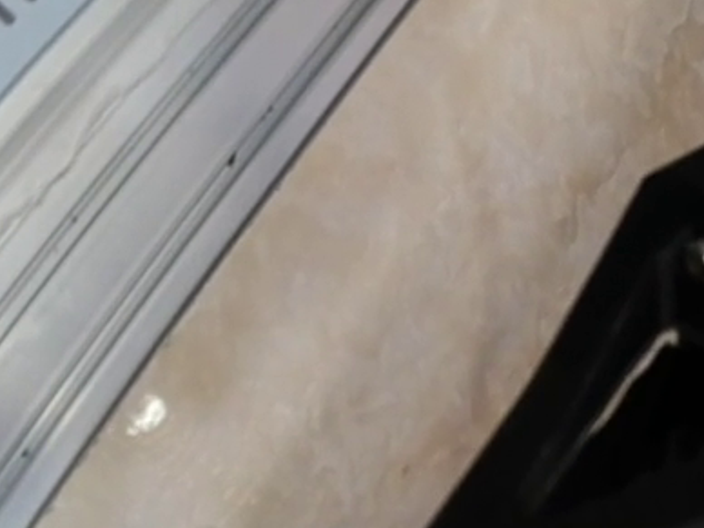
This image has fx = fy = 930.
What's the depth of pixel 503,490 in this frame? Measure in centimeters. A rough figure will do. 13
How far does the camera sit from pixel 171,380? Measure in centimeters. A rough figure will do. 31
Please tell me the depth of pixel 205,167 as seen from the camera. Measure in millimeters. 318
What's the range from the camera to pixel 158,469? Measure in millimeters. 303
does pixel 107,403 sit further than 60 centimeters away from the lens nope
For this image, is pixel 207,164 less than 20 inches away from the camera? yep
